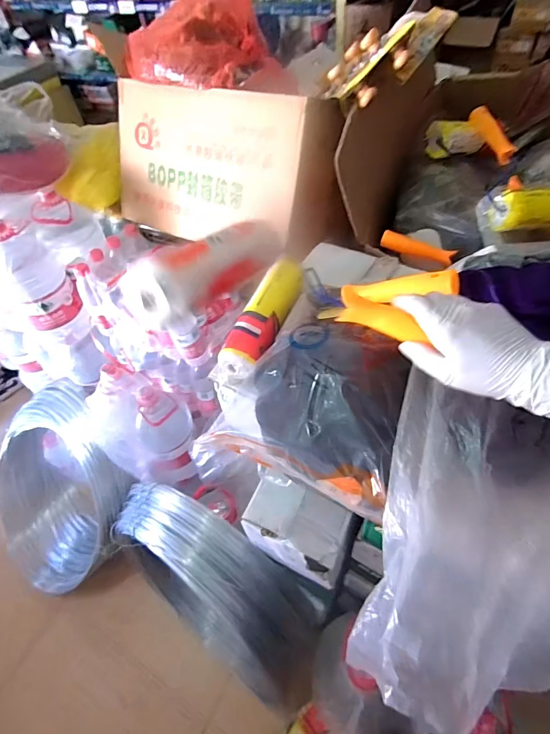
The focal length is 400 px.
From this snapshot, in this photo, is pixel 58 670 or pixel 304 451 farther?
pixel 58 670

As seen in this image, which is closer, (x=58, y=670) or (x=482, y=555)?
(x=482, y=555)

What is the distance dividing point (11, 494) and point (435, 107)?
1.712 metres

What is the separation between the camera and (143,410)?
992 millimetres

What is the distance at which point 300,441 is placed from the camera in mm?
471

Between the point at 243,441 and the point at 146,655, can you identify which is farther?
the point at 146,655

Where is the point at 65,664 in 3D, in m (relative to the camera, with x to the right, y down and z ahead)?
(-0.661, 0.937, 1.266)

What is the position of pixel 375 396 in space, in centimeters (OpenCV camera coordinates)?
(11.8, 3.5, 47.0)

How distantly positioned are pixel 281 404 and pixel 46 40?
8.403 feet

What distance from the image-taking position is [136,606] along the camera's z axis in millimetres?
1337

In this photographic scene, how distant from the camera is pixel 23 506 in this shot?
4.513ft

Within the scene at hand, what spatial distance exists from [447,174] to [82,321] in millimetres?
953

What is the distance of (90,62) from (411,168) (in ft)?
6.512

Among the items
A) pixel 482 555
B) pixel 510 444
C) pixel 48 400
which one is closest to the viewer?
pixel 482 555

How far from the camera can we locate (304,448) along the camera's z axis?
1.533 feet

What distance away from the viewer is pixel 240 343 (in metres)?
0.599

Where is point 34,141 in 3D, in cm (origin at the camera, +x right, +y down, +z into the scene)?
(-58.5, -54.9, 97.7)

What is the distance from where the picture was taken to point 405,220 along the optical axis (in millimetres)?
876

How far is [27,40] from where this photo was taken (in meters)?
2.036

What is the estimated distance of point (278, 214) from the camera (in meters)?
0.814

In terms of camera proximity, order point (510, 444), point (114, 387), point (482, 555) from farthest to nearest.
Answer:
point (114, 387) → point (510, 444) → point (482, 555)

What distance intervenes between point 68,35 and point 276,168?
6.682ft

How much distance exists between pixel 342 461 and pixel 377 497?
0.052 metres
